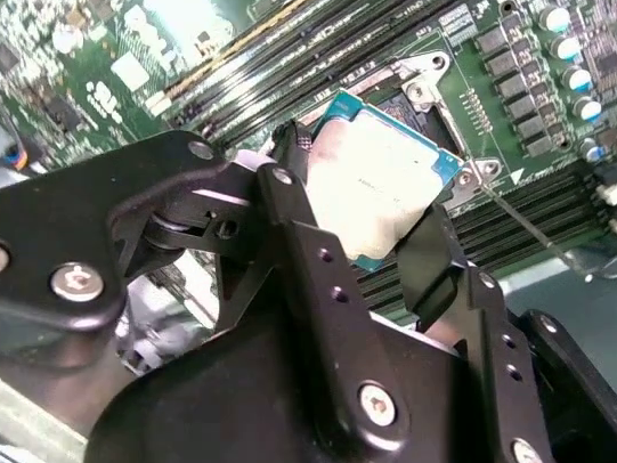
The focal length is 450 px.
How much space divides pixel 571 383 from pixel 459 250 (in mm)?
48

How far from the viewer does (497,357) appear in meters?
0.09

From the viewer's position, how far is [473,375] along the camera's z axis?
87mm

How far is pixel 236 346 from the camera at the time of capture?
0.07 meters

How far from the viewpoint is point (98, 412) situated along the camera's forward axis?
62mm

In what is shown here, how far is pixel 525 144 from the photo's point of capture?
195 mm

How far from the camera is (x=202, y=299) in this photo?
20.0 centimetres

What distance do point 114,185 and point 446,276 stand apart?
91 millimetres

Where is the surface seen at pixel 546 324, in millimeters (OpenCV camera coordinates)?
(63, 25, 116)

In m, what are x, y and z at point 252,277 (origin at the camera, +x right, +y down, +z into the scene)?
(-0.012, 0.010, 0.100)

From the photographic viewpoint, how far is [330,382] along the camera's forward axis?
6.4 centimetres

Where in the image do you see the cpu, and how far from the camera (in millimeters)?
[389, 169], 144 millimeters

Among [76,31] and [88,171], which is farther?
[76,31]

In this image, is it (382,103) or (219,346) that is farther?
(382,103)

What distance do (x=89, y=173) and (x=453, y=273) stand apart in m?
0.10

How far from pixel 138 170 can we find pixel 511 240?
0.19 metres

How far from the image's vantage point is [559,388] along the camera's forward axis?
0.10m
